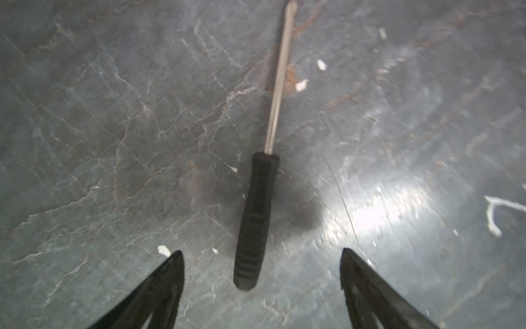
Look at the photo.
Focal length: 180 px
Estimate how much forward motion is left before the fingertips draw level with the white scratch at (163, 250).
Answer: 2.1 centimetres
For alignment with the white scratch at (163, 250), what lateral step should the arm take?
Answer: left by 6.4 centimetres
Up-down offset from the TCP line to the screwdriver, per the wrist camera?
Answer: up by 0.4 centimetres
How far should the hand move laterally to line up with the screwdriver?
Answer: left by 0.6 centimetres
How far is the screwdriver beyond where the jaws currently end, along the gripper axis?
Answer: 1.1 centimetres
